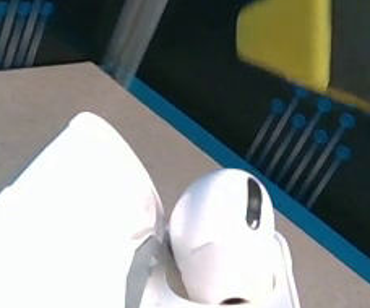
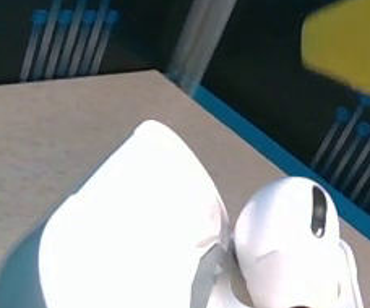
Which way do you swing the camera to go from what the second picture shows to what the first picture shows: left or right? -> Right
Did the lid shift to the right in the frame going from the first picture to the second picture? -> Yes
